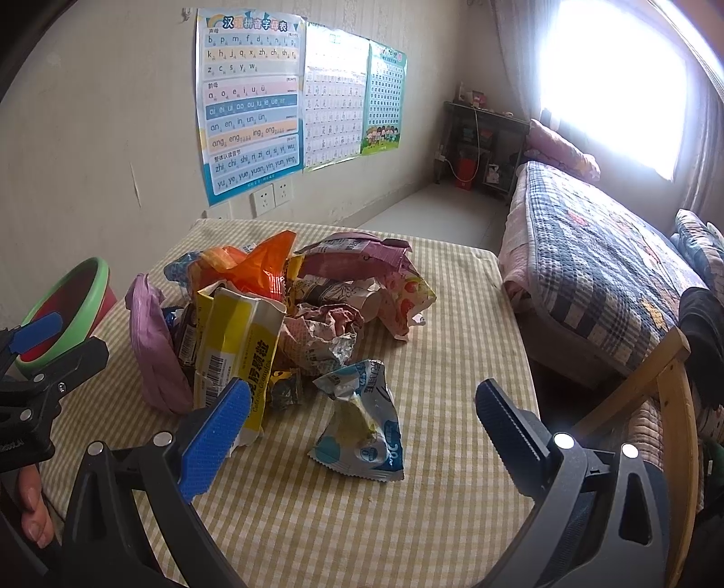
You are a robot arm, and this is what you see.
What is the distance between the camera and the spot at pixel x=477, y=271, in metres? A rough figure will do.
0.38 m

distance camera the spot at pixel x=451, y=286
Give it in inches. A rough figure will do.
14 in

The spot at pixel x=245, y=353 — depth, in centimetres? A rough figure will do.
17 cm

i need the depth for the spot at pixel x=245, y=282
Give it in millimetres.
182 mm

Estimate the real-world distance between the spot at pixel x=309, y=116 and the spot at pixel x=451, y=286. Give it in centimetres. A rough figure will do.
83 cm

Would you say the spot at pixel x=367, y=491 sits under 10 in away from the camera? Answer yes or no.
Yes

